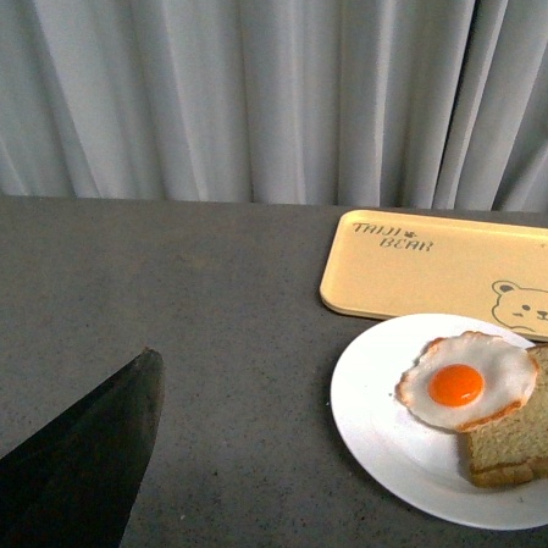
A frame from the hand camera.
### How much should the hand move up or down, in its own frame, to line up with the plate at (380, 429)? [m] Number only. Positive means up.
-0.226

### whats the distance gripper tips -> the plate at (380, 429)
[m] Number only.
0.294

